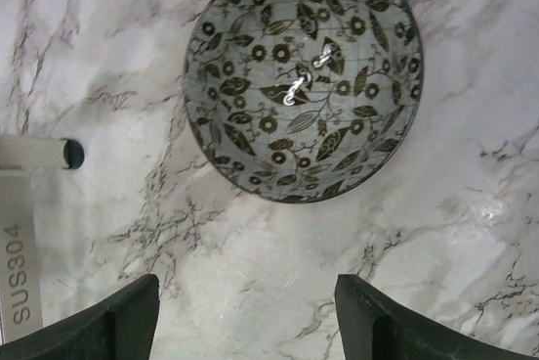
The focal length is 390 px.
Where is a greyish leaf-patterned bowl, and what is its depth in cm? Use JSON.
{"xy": [304, 85], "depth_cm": 22.9}
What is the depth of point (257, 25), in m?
0.211
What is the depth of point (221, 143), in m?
0.211
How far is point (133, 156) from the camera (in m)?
0.276
